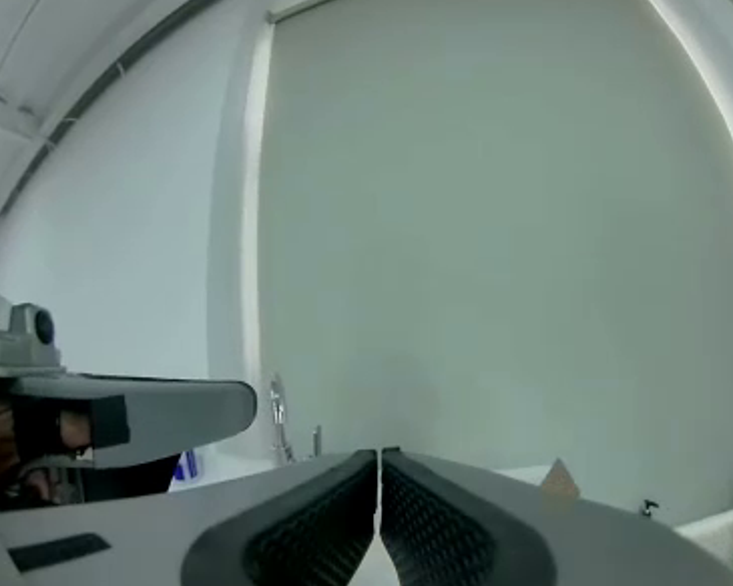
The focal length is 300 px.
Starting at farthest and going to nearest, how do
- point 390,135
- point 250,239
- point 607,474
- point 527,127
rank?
point 250,239 → point 390,135 → point 527,127 → point 607,474

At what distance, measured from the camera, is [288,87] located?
0.969 meters

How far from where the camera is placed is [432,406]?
0.721m

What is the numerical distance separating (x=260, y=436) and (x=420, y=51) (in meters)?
1.268

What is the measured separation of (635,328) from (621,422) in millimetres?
233

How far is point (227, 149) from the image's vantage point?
858mm

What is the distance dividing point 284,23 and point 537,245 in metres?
1.356

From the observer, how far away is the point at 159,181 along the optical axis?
2.859 feet

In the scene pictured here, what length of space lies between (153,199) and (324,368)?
0.778m

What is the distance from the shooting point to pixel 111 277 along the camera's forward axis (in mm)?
911

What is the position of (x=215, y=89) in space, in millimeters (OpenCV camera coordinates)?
(-510, -679, 852)

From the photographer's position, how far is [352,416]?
776mm

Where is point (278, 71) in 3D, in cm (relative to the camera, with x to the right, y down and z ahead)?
(-34.8, -85.2, 99.8)

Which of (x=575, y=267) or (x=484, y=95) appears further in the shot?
(x=484, y=95)

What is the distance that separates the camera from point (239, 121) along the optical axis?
36.24 inches

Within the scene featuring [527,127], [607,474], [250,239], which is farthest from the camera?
[250,239]

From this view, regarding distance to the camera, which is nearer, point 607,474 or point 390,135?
point 607,474

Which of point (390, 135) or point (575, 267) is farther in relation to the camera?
point (390, 135)

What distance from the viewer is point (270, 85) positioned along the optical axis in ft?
3.283

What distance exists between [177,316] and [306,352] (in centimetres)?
37.1

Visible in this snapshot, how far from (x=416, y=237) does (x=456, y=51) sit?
632 mm

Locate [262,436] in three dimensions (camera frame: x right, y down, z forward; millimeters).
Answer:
(-294, 399, 782)

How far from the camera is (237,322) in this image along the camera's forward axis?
0.849m
